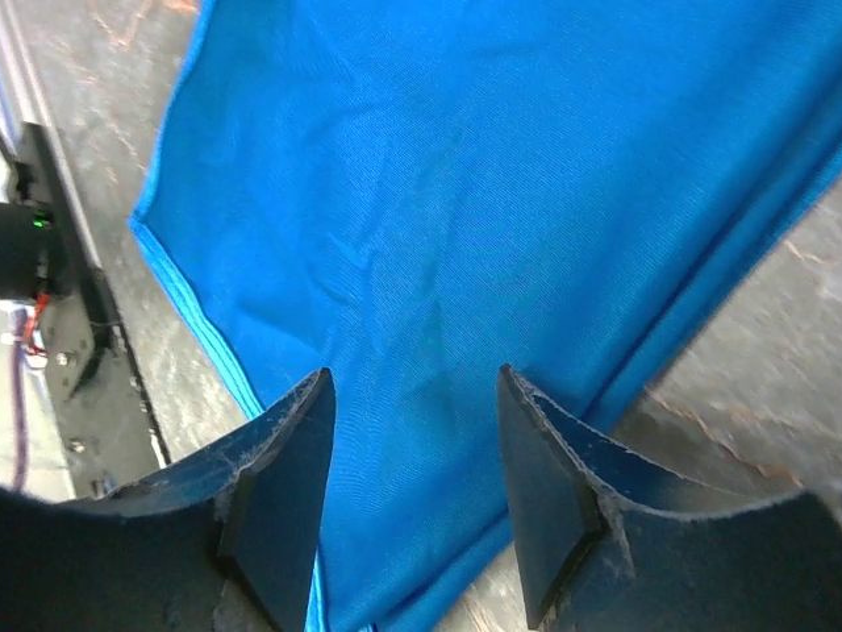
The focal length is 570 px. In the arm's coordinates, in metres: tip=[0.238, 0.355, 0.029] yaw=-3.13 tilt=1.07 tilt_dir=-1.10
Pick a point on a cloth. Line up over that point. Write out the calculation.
Cloth: at (471, 184)
Spot straight below the gripper: (461, 376)
Gap right in the picture ≈ 0.006 m
Gap up in the picture ≈ 0.054 m
Picture right, in the arm's axes = (cos(yaw), sin(yaw)) = (cos(-3.13), sin(-3.13)) = (-1.000, -0.012)
Picture up, in the arm's axes = (-sin(yaw), cos(yaw)) = (0.012, -1.000)
Move = gap right × picture right + gap up × picture up = 0.006 × (-1.000, -0.012) + 0.054 × (0.012, -1.000) = (-0.005, -0.054) m
Goal = tip + move = (0.238, 0.355) + (-0.005, -0.054) = (0.233, 0.301) m
Distance to move = √((-0.005)² + (-0.054)²) = 0.054 m
Lined up already (within 0.02 m)? 0.054 ≥ 0.02, so no
